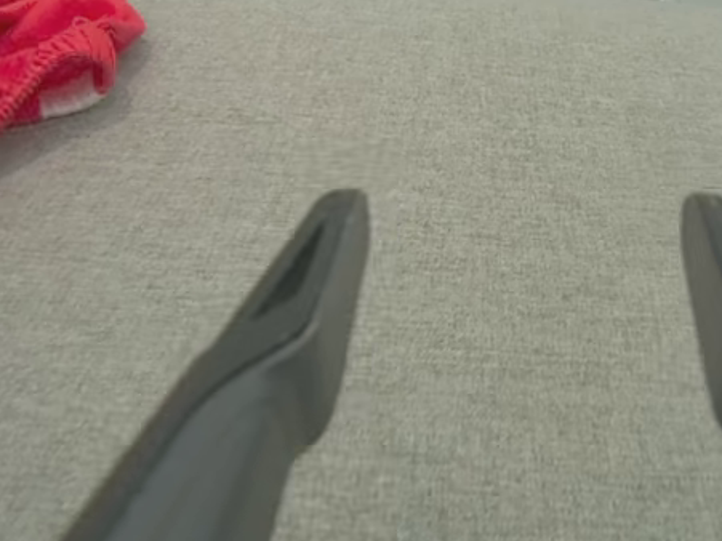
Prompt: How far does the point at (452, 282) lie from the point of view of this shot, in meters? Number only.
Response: 0.209

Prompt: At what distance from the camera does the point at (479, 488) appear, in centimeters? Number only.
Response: 17.0

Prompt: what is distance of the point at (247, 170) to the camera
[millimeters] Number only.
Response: 244

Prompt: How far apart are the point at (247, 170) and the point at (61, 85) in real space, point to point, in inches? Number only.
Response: 2.7

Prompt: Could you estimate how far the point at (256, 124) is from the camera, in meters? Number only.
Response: 0.261

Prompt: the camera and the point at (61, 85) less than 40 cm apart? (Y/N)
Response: Y.

